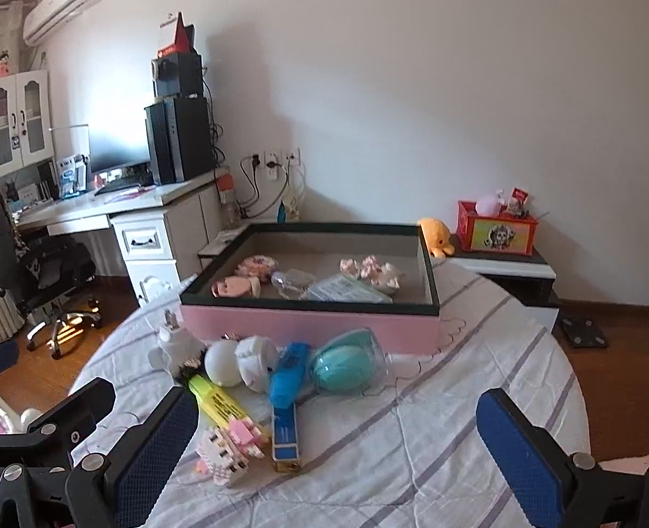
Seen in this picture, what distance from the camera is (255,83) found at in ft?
4.51

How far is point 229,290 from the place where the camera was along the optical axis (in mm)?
354

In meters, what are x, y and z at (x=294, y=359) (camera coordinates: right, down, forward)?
(-0.028, 0.088, 0.300)

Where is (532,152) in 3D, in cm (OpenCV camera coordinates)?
(94.0, -53.7, 125.1)

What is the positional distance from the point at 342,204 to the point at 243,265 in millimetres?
1125

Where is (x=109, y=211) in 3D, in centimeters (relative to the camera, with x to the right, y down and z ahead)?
(-88.1, -23.5, 115.7)

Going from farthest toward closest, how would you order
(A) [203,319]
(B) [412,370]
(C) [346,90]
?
(C) [346,90], (A) [203,319], (B) [412,370]

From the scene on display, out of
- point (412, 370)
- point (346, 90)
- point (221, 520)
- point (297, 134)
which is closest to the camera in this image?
point (221, 520)

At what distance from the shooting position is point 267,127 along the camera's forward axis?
4.778 ft

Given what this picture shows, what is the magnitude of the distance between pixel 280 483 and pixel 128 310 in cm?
197.7

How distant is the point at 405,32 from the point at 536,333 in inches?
54.40

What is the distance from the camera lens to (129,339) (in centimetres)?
36.0

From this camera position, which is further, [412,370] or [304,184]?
[304,184]

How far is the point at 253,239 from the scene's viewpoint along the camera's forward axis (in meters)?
0.55

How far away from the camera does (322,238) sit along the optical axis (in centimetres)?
54.0

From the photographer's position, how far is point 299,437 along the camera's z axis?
9.47 inches

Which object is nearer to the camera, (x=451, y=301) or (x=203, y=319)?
(x=203, y=319)

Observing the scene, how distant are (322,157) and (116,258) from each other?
5.297 feet

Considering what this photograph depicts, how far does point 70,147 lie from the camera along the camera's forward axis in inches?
67.00

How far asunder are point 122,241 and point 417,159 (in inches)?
51.57

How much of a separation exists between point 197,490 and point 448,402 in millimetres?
219

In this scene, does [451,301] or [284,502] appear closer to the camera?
[284,502]

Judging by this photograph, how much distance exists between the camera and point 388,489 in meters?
0.19
